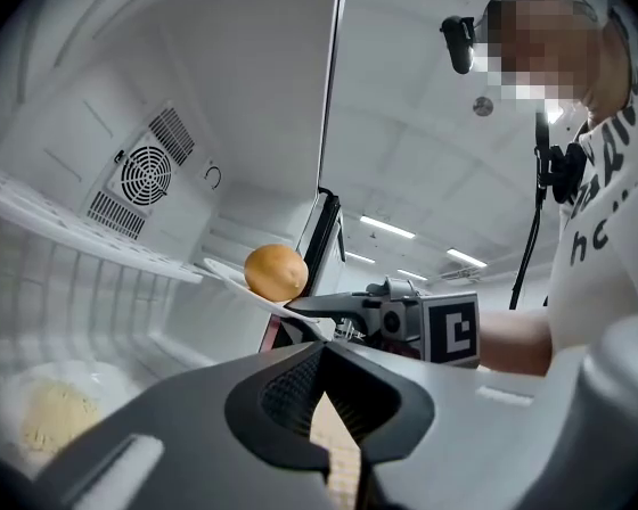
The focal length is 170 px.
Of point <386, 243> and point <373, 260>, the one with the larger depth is point <373, 260>.
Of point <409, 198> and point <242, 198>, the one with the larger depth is point <409, 198>.
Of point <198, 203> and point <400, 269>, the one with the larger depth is point <400, 269>.
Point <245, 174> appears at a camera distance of 1 foot.
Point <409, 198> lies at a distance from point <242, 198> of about 11 feet.
